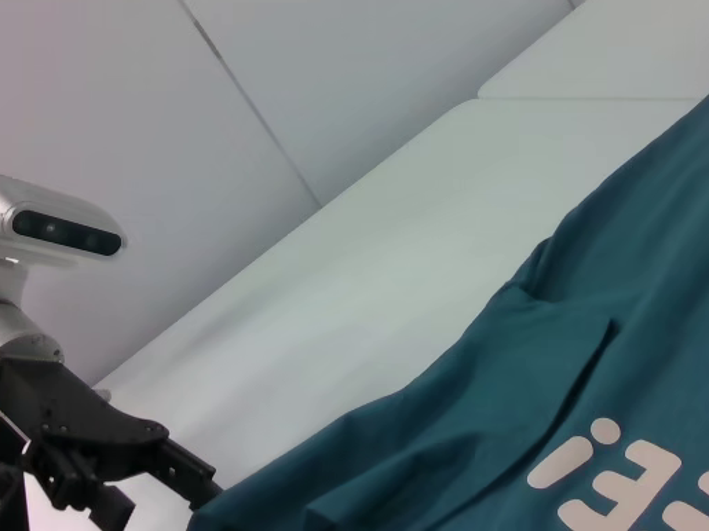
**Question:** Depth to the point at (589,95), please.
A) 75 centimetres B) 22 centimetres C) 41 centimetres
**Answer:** A

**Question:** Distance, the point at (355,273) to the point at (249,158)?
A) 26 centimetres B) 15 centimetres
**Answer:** A

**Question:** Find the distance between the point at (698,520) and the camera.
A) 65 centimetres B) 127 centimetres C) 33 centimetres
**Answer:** C

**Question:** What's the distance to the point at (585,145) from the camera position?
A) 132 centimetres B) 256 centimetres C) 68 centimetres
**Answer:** C

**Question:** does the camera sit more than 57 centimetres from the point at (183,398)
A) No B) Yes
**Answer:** B

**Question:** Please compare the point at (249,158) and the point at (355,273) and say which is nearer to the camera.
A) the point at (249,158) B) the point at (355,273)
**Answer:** B

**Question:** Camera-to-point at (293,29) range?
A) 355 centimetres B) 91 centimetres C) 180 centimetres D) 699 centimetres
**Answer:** B

